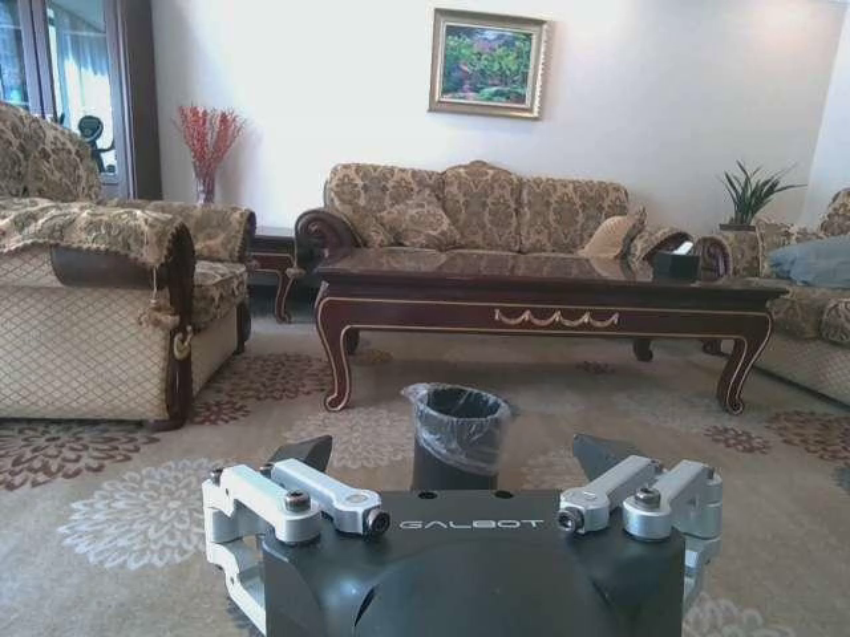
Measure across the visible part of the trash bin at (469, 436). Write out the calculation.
Physical size ≈ 20.6 cm
Edges: (416, 436), (504, 436)
Size in pixels = 504 - 416 = 88 px
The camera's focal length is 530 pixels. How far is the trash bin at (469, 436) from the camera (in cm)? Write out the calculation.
Distance = focal length · physical size / size in pixels = 530 · 20.6 / 88 = 124.1 cm
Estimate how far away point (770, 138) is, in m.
3.907
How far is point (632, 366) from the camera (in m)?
2.588
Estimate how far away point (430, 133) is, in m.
3.655
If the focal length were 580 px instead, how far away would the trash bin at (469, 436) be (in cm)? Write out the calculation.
Distance = focal length · physical size / size in pixels = 580 · 20.6 / 88 = 135.8 cm
